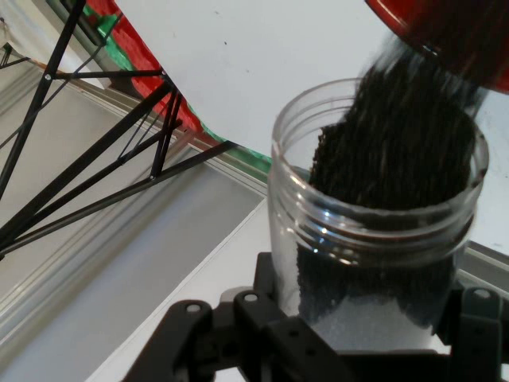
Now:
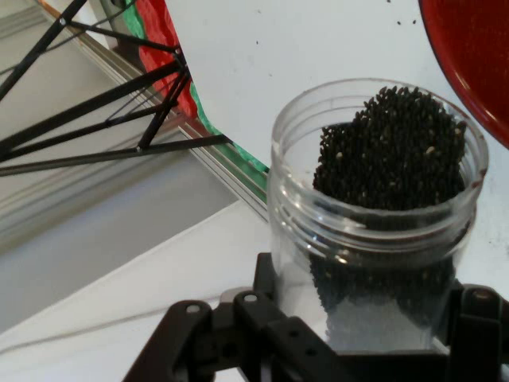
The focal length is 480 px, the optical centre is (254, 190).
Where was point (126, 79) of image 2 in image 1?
[127, 112]
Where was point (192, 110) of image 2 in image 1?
[196, 124]
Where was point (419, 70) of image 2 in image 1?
[383, 26]
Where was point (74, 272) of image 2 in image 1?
[127, 310]
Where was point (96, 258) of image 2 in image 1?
[144, 291]
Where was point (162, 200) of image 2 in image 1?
[192, 219]
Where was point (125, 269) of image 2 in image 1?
[173, 295]
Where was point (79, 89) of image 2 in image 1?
[90, 134]
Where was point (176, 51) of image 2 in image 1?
[162, 72]
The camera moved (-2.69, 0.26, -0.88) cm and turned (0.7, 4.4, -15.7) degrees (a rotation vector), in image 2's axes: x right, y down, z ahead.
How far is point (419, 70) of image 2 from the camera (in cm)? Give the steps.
Match in image 1: (383, 26)
Lens distortion: small
Corrected for the turn = (383, 26) rotated by (-0.7, -4.4, 15.7) degrees = (382, 71)
Shift in x = 382 - 419 = -37 px
Pixels from centre = 382 - 254 = 128 px
Depth = (focal length × move right - pixels from centre × move ahead) / shift = (480 × (-2.69) - 128 × (-0.88)) / (-37) = (-1291.2 - (-112.64)) / (-37) = -1178.56 / (-37) = 31.9 cm
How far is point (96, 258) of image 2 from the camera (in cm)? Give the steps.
Match in image 1: (144, 291)
Lens distortion: small
Corrected for the turn = (144, 291) rotated by (-0.7, -4.4, 15.7) degrees = (80, 260)
Shift in x = 80 - 96 = -16 px
Pixels from centre = 80 - 254 = -174 px
Depth = (focal length × move right - pixels from centre × move ahead) / shift = (480 × (-2.69) - (-174) × (-0.88)) / (-16) = (-1291.2 - 153.12) / (-16) = -1444.32 / (-16) = 90.3 cm
